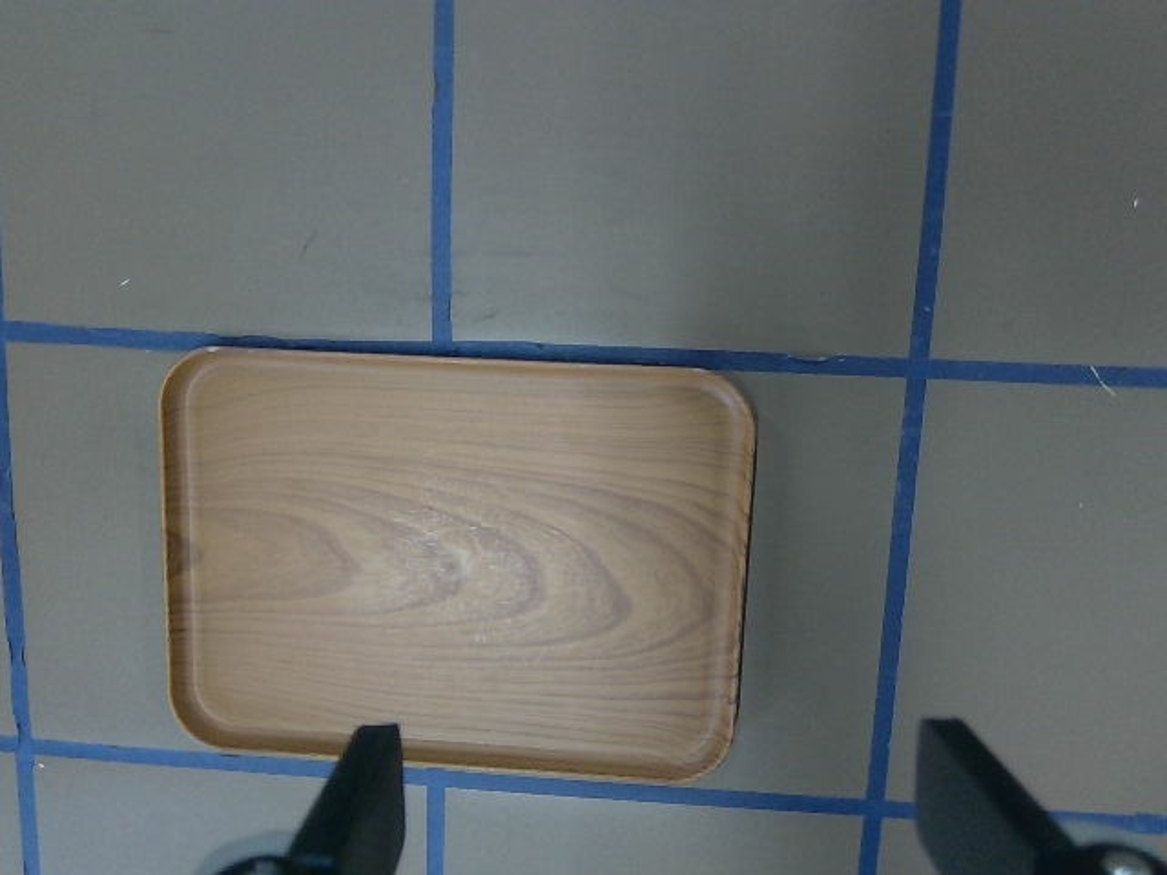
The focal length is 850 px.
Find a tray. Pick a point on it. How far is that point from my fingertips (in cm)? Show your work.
Where the fingertips would meet: at (654, 744), depth ≈ 16.0 cm
Tray: at (480, 555), depth ≈ 45.7 cm
Ahead = object depth − fingertip depth = 45.7 − 16.0 = 29.7 cm
Right of the fingertips ≈ -7.1 cm
Down from the fingertips ≈ 0.4 cm
Straight-line distance = √(ahead² + right² + down²) = √(29.7² + (-7.1)² + 0.4²) = 30.5 cm
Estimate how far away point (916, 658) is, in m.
0.452
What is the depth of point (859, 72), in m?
0.413
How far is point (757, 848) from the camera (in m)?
0.472
